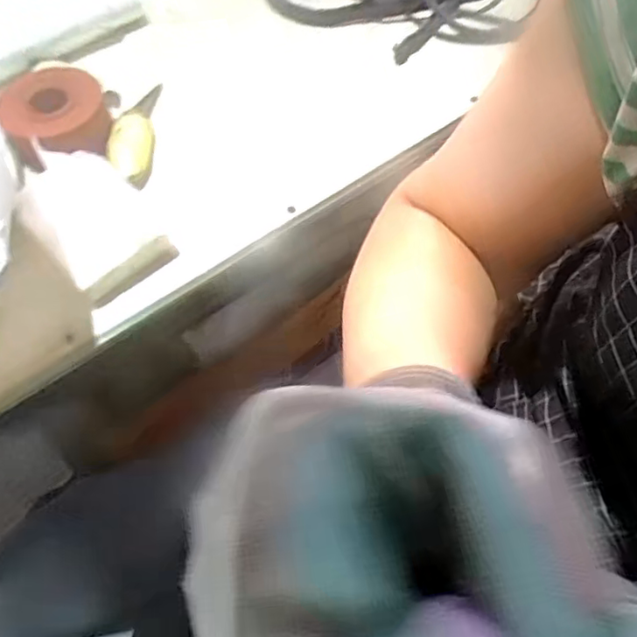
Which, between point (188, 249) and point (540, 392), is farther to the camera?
point (188, 249)

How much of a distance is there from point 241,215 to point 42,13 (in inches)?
17.59

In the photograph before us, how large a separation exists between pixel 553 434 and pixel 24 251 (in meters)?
0.451

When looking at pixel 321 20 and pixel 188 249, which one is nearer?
pixel 321 20

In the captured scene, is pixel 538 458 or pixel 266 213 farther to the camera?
pixel 266 213

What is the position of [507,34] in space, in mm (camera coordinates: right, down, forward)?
(230, -346, 726)

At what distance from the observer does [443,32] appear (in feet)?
2.280

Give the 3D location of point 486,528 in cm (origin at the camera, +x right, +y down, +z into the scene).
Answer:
(3.2, 4.0, 11.4)

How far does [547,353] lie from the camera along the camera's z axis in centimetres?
38.1

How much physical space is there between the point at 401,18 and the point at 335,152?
0.361 meters

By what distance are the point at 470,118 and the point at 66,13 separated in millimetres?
863

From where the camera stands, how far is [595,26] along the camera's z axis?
0.724 ft

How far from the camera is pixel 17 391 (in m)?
0.487

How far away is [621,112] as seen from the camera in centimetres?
21.5

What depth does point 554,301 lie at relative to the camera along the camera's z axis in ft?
1.278

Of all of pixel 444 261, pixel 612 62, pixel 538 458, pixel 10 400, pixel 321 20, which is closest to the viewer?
pixel 538 458

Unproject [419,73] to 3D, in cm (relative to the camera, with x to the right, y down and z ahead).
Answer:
(14.3, -34.5, 84.2)

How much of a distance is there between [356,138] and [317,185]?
0.130m

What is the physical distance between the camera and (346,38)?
0.742 m

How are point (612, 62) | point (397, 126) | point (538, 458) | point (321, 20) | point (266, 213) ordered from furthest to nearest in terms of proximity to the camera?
1. point (266, 213)
2. point (397, 126)
3. point (321, 20)
4. point (612, 62)
5. point (538, 458)

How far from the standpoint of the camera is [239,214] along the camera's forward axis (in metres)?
1.126

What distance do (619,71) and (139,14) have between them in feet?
2.167

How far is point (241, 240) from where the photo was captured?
3.906ft
